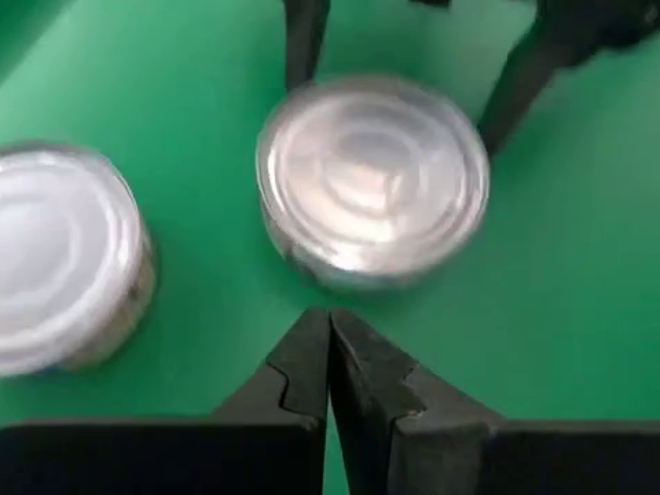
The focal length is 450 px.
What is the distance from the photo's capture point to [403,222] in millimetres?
150

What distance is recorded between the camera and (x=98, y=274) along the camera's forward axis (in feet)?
0.437

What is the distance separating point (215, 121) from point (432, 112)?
9.7 cm

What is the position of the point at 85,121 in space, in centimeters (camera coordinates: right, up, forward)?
(-11.2, 5.8, 19.4)

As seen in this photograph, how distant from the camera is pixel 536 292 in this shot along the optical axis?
0.602ft

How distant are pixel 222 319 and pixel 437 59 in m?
0.166

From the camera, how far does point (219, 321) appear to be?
165mm

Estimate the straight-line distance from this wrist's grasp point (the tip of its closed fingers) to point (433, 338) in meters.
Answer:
0.074

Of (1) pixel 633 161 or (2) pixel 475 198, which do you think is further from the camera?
(1) pixel 633 161

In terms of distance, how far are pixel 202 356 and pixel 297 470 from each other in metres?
0.134

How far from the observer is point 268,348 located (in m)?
0.164

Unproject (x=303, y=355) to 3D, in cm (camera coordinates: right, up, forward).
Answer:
(-0.5, -1.9, 7.7)

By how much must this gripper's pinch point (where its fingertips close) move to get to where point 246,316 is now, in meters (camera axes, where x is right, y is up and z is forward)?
(-0.032, -0.006, 0.058)

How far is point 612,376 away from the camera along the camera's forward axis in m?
0.173

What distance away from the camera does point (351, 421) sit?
0.268ft

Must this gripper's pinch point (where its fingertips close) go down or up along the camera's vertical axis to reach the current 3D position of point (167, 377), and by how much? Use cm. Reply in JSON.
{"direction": "down", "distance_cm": 2.7}

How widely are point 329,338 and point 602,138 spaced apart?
0.643 ft

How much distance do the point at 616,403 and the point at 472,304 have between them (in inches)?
2.37

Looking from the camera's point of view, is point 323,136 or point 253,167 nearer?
point 323,136

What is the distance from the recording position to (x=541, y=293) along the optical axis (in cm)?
18.3

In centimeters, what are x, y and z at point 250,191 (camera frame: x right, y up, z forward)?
(-3.4, 2.4, 18.9)

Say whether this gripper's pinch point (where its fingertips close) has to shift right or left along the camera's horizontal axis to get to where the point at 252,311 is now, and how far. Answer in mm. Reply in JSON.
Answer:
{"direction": "left", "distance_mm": 30}

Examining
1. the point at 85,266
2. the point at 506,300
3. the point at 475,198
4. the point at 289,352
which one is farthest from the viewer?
the point at 506,300

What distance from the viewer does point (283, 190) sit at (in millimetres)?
142

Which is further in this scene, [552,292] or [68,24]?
[68,24]

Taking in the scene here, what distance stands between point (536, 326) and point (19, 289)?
182 mm

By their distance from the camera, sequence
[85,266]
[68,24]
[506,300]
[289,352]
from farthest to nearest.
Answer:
[68,24] → [506,300] → [85,266] → [289,352]
